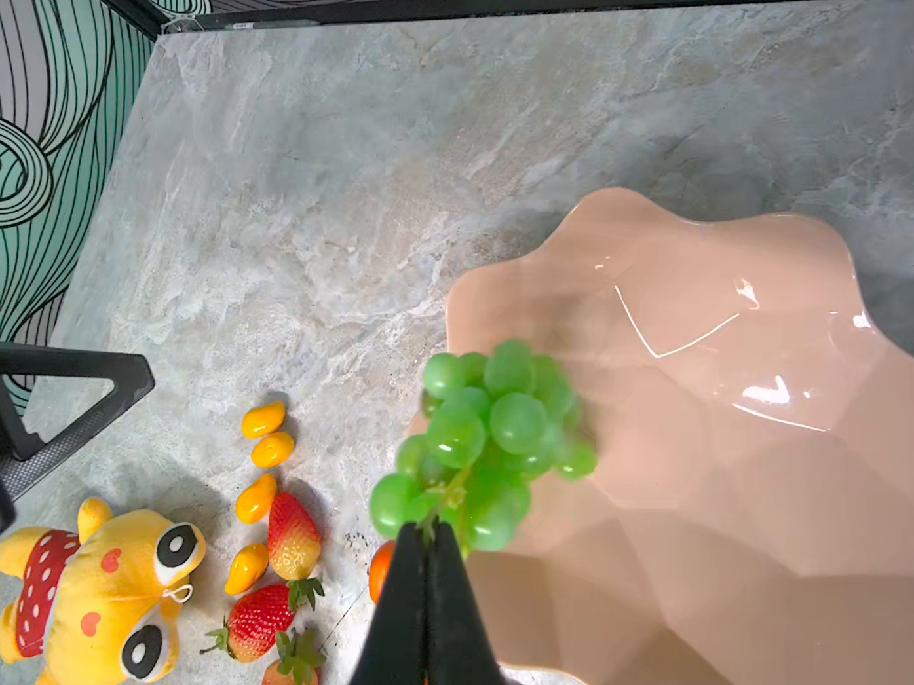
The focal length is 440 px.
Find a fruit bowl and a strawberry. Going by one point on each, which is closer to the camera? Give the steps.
Fruit bowl: pixel (740, 556), depth ≈ 23.3 cm
Strawberry: pixel (294, 543), depth ≈ 32.3 cm
Comparison: 23.3 < 32.3
Closer to the camera: fruit bowl
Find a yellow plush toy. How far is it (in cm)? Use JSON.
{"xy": [106, 589], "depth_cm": 32.4}
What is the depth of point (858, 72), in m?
0.271
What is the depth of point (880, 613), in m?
0.186
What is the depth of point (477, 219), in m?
0.350
